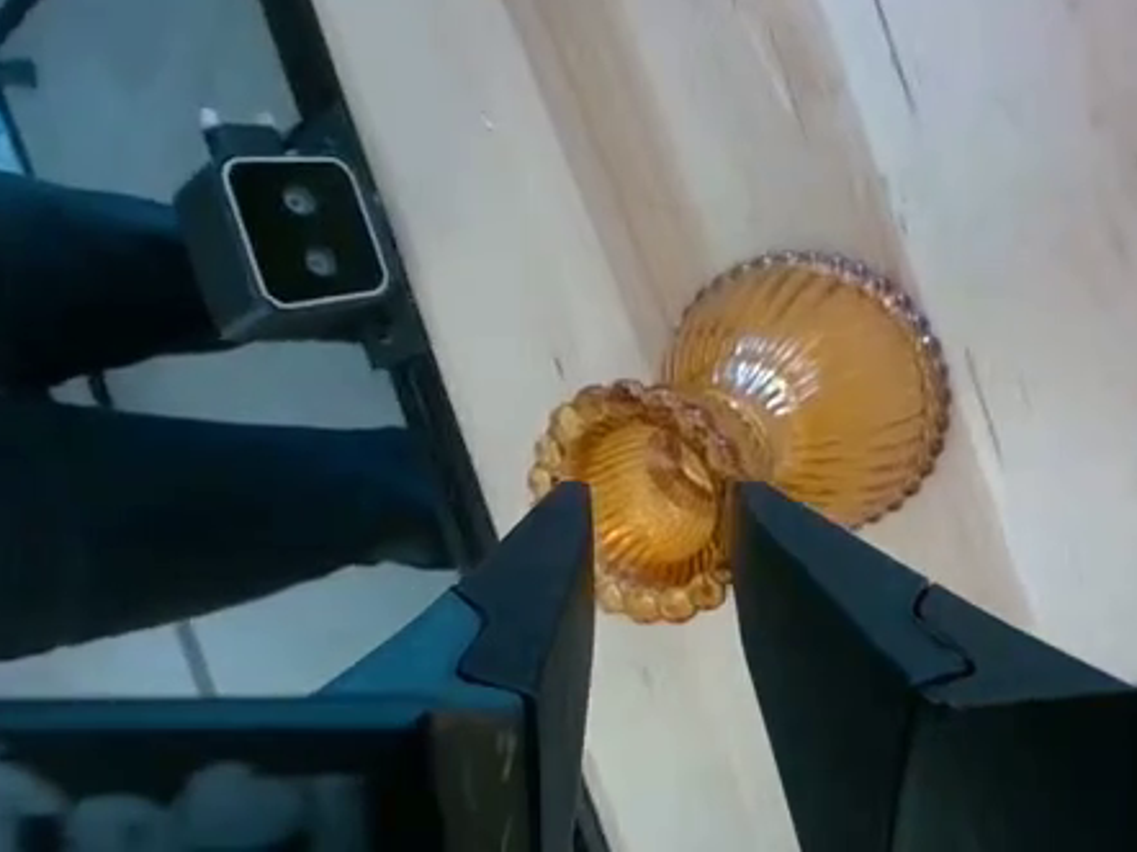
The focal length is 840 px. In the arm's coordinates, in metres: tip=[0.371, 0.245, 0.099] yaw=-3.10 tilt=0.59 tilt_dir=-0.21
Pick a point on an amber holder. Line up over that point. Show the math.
Amber holder: at (798, 400)
Spot straight below the gripper: (840, 419)
Error right in the picture ~ -0.008 m
Error up in the picture ~ 0.003 m
Picture right, in the arm's axes = (cos(yaw), sin(yaw)) = (cos(-3.10), sin(-3.10)) = (-0.999, -0.042)
Picture up, in the arm's axes = (-sin(yaw), cos(yaw)) = (0.042, -0.999)
Move = error right * picture right + error up * picture up = -0.008 * (-0.999, -0.042) + 0.003 * (0.042, -0.999) = (0.008, -0.003) m
Target = tip + move = (0.371, 0.245) + (0.008, -0.003) = (0.379, 0.242) m
Distance to move = sqrt(0.008**2 + (-0.003)**2) = 0.009 m
Already lined up (within 0.02 m)? 0.009 < 0.02, so yes
